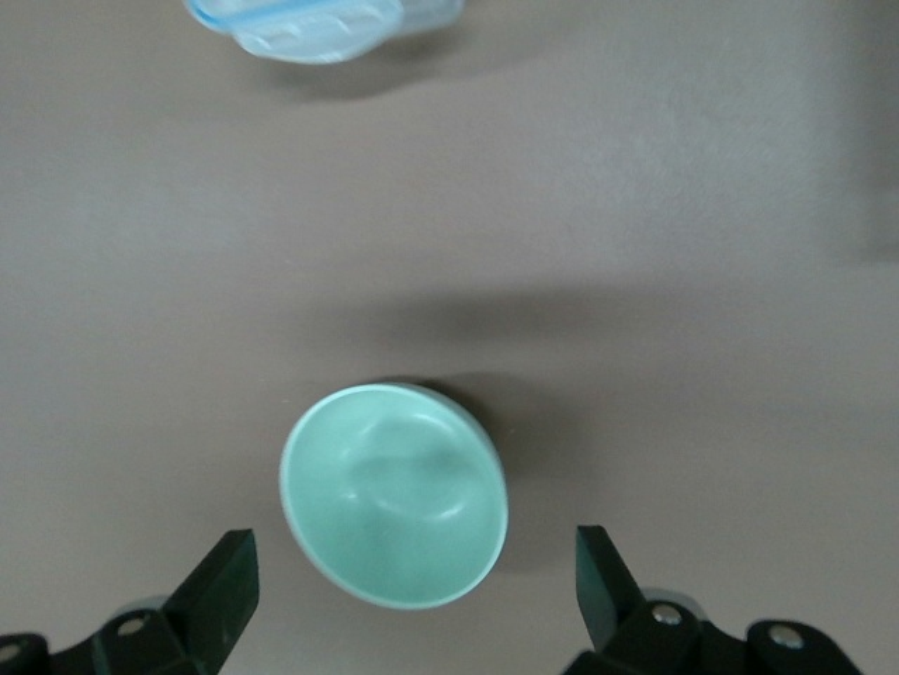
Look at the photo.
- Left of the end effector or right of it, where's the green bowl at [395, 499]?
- Left
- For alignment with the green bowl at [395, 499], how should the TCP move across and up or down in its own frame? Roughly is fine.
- Left: 3 centimeters / down: 7 centimeters
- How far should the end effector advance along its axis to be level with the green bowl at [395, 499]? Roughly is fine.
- 18 centimeters
